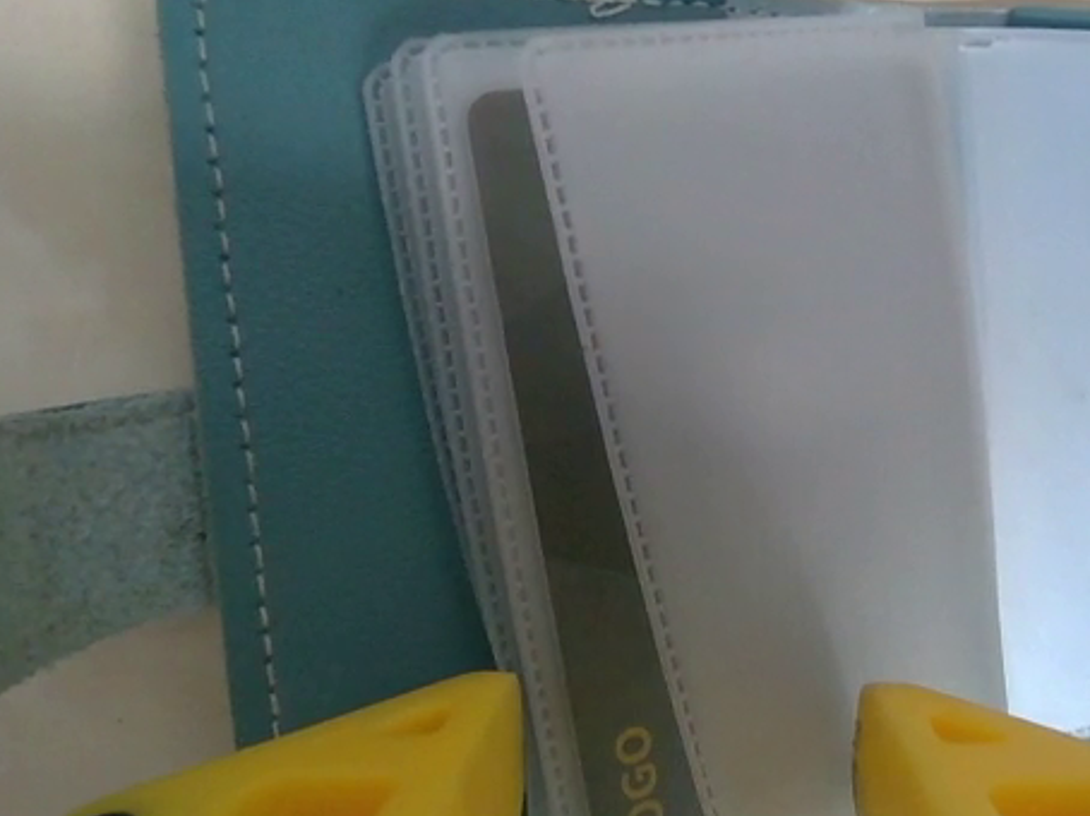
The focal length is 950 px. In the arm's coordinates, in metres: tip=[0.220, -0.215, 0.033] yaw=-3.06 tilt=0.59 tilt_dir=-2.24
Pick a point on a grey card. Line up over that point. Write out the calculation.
Grey card: at (563, 591)
Going straight down, the gripper lands at: (685, 718)
Gap right in the picture ~ -0.011 m
Gap up in the picture ~ 0.013 m
Picture right, in the arm's axes = (cos(yaw), sin(yaw)) = (cos(-3.06), sin(-3.06)) = (-0.997, -0.082)
Picture up, in the arm's axes = (-sin(yaw), cos(yaw)) = (0.082, -0.997)
Move = gap right * picture right + gap up * picture up = -0.011 * (-0.997, -0.082) + 0.013 * (0.082, -0.997) = (0.012, -0.012) m
Target = tip + move = (0.220, -0.215) + (0.012, -0.012) = (0.232, -0.227) m
Distance to move = sqrt(0.012**2 + (-0.012)**2) = 0.017 m
Lined up before moving (within 0.02 m)? 0.017 < 0.02, so yes
